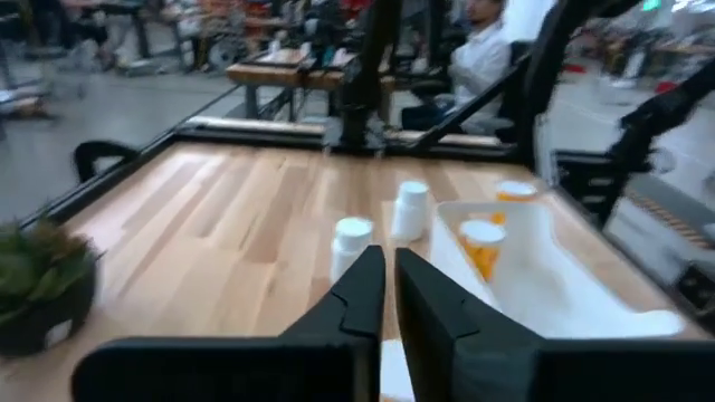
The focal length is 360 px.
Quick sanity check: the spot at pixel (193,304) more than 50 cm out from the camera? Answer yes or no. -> no
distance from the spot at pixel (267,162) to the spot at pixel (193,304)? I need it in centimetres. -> about 37.7 cm
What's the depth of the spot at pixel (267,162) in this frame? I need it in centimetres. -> about 68.7 cm
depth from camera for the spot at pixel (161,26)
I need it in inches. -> about 175.4 in
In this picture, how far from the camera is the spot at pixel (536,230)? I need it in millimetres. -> about 398 mm
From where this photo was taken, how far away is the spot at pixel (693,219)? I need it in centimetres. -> about 229.8 cm
